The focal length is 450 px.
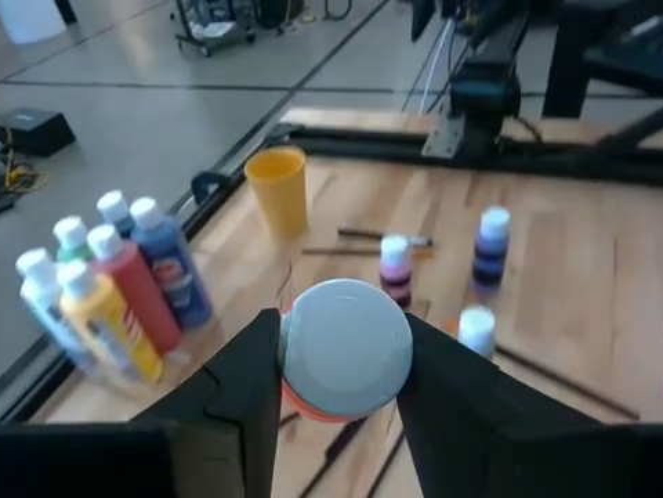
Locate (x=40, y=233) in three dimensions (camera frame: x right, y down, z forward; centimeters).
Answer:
(-153.8, -8.5, 223.8)

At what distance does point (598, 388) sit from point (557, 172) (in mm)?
344

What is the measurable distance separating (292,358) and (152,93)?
12.955 ft

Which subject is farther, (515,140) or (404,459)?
(515,140)

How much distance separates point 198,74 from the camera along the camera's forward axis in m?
3.72

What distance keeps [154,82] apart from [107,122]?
0.72 m

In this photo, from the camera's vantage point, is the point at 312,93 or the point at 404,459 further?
the point at 312,93

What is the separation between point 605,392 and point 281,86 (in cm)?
320.7

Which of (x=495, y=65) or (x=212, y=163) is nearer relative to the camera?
(x=495, y=65)

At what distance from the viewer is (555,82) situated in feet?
2.95

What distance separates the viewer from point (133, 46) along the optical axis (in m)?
4.45

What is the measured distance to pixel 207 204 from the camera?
0.70 meters

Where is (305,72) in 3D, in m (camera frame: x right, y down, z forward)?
(-0.202, -1.349, 3.431)

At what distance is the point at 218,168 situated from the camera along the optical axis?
8.257ft

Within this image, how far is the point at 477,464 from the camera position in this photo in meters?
0.07

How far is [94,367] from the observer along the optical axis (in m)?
0.46

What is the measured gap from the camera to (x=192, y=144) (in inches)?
109.03
